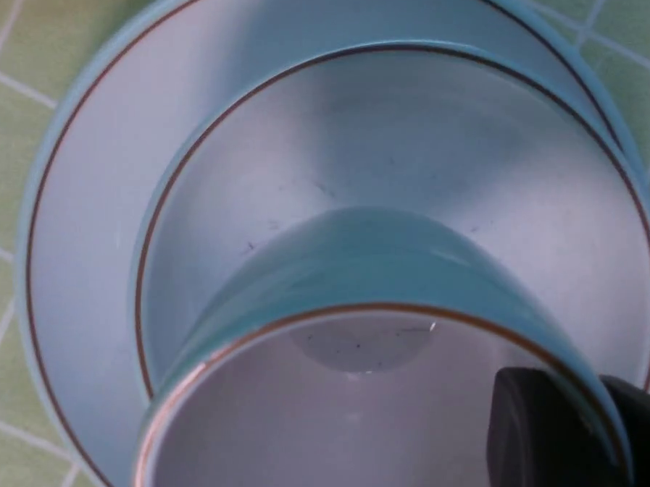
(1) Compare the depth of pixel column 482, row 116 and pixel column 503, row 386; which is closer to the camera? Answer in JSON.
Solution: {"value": "pixel column 503, row 386"}
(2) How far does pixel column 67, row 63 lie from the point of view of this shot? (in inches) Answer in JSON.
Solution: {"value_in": 7.8}
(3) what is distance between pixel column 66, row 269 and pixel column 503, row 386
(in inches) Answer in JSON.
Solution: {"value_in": 5.1}
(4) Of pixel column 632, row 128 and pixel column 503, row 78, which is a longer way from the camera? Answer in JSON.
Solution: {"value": "pixel column 632, row 128"}
